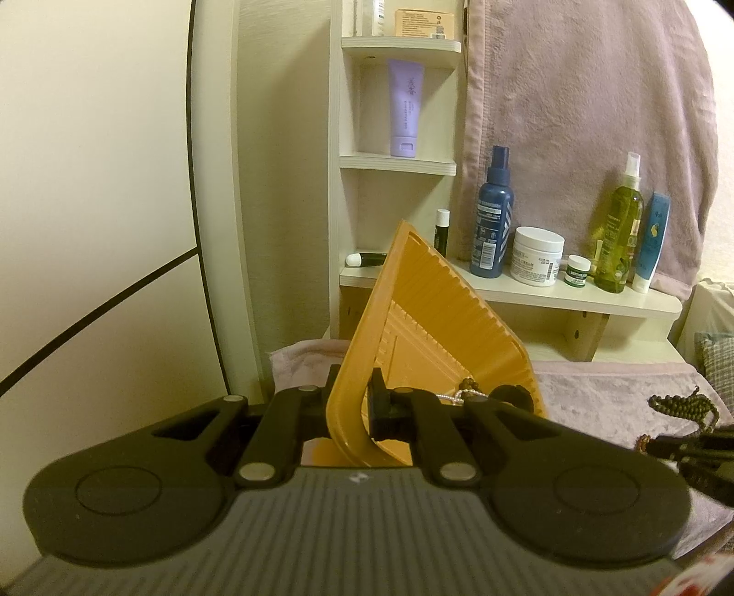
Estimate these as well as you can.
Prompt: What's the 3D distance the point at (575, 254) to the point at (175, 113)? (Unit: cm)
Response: 54.2 cm

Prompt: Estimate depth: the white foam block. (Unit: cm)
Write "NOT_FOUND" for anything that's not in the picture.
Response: NOT_FOUND

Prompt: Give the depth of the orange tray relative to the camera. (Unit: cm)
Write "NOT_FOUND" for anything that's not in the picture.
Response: 33.3 cm

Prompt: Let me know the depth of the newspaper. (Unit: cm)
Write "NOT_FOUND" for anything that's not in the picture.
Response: NOT_FOUND

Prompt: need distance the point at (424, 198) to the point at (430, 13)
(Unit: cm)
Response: 22.7 cm

